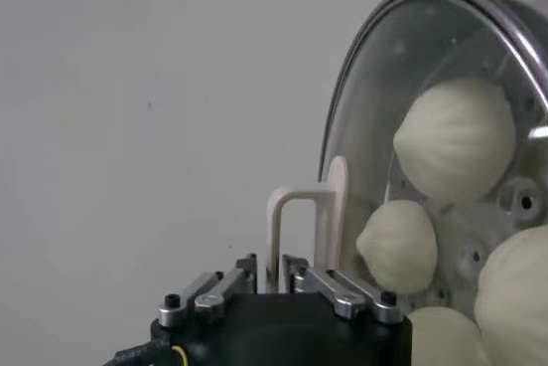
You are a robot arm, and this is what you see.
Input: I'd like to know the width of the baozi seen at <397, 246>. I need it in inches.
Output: about 2.3 inches
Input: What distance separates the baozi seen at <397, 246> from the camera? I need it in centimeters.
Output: about 24.7 centimeters
